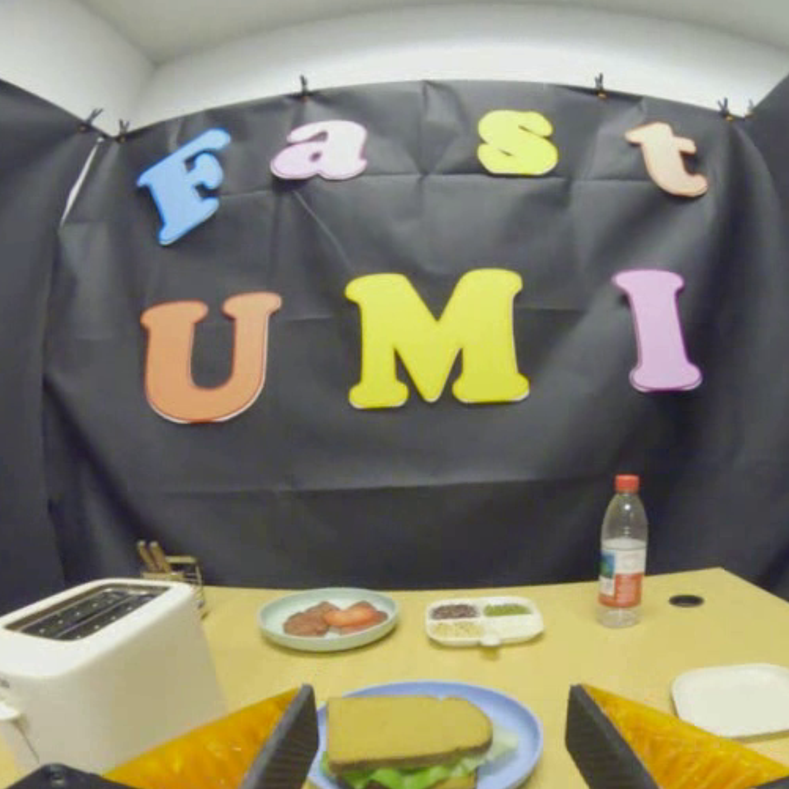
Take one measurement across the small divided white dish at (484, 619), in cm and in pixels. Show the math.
Actual size ≈ 16.3 cm
Edge pixels: (424, 626), (542, 619)
Size in the image = √((542 − 424)² + (626 − 619)²) = 118 px
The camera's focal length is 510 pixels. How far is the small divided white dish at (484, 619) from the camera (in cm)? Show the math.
Depth = focal length × actual size / size in the image = 510 × 16.3 / 118 = 70.4 cm
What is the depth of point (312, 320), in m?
0.971
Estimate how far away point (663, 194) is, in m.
0.971
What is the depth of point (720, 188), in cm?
94.0
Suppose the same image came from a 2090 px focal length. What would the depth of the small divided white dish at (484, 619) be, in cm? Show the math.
Depth = focal length × actual size / size in the image = 2090 × 16.3 / 118 = 288.7 cm
